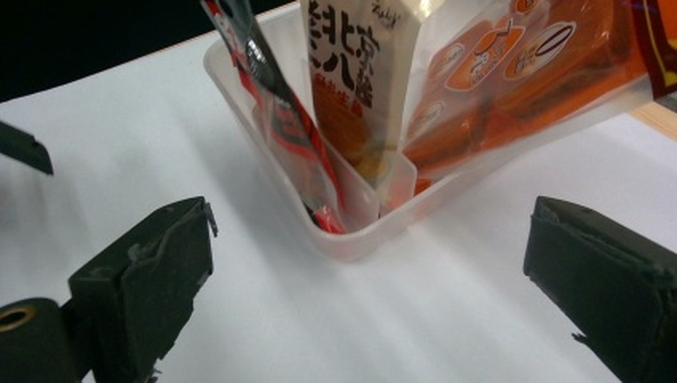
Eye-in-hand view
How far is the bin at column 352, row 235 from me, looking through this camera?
7.1 in.
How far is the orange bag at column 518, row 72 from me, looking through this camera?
7.0 in.
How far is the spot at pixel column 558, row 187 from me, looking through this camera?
9.8 in.
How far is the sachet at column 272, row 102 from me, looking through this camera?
5.6 in.
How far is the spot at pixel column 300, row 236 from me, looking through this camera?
9.3 in.
